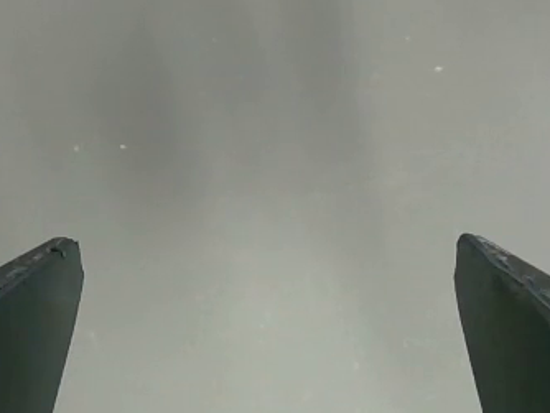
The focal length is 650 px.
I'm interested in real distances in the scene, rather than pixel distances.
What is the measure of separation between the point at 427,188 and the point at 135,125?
0.342 feet

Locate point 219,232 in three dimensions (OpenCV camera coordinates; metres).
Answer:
(-0.019, 0.009, 0.221)

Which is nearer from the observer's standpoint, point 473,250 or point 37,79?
point 473,250

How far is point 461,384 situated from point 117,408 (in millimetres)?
130

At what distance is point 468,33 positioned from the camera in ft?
0.724

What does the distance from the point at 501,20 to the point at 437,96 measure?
1.36 inches

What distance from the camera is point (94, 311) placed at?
0.219 m

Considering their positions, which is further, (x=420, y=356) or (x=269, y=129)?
(x=420, y=356)

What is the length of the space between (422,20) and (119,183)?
11.6 cm

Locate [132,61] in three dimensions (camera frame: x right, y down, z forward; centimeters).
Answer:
(-4.5, -4.6, 20.2)

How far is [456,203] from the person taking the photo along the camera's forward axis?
0.235 metres

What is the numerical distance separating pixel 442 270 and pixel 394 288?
0.76 inches

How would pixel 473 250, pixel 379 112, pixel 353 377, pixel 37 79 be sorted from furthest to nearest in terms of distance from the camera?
pixel 353 377, pixel 379 112, pixel 37 79, pixel 473 250

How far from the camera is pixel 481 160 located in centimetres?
23.3

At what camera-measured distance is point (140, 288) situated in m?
0.220

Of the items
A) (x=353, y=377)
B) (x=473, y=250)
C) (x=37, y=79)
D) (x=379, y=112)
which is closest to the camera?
(x=473, y=250)

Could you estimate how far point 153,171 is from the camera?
0.694 ft

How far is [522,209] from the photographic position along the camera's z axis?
9.48 inches

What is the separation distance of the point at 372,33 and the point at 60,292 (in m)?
0.135

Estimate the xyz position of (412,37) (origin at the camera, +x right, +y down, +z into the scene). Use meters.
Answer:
(0.047, -0.058, 0.217)

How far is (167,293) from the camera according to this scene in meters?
0.222

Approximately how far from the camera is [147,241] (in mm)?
217
